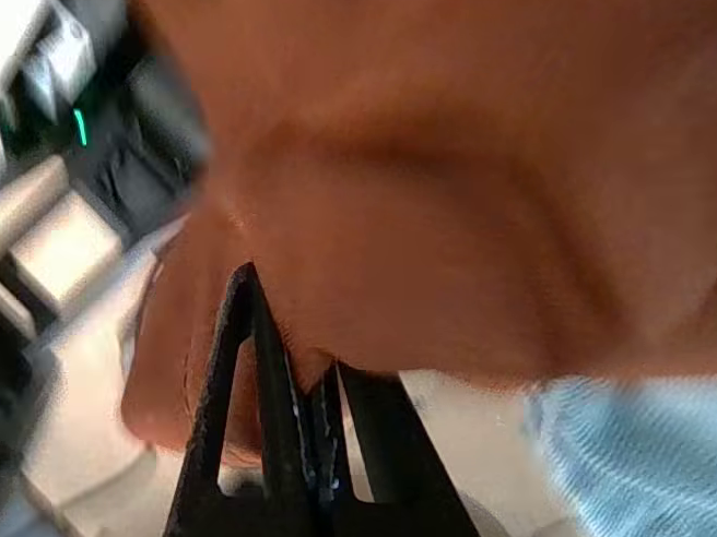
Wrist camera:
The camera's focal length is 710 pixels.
I want to know how far the spot at (694, 475) is from the camera.
0.148 m.

The spot at (512, 535) is how far from the camera?
1.051 m.

Find the depth of the spot at (668, 416).
0.146 m.

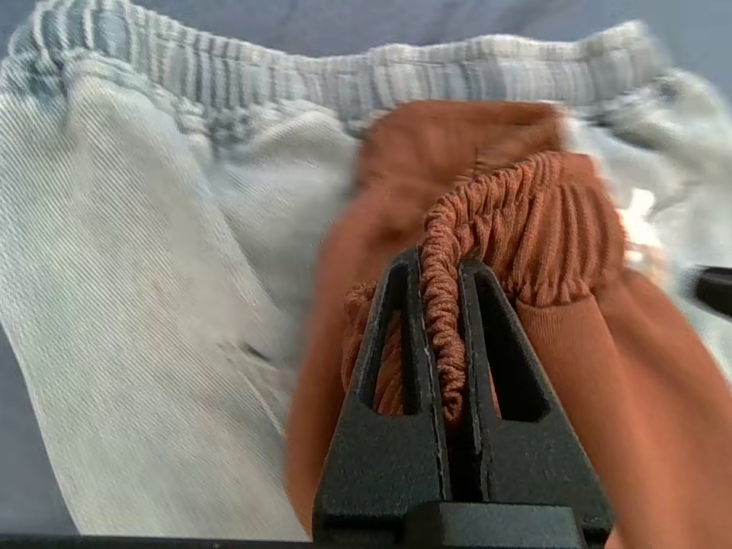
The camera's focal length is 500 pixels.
I want to know how far the spot at (131, 135) is from the camera.
0.148 m.

The spot at (359, 67) is how far from the camera?
0.198 m.

Find the depth of the spot at (213, 344).
0.176 m.

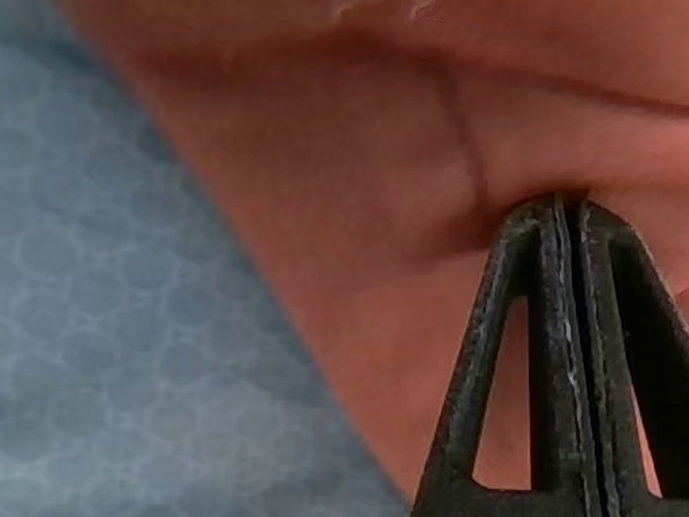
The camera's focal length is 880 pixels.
I want to know how far the spot at (163, 77) is from the camera.
0.124 m.

The spot at (553, 261) is how far from the camera?
0.106 m.

Find the depth of the spot at (175, 345).
0.134 m.

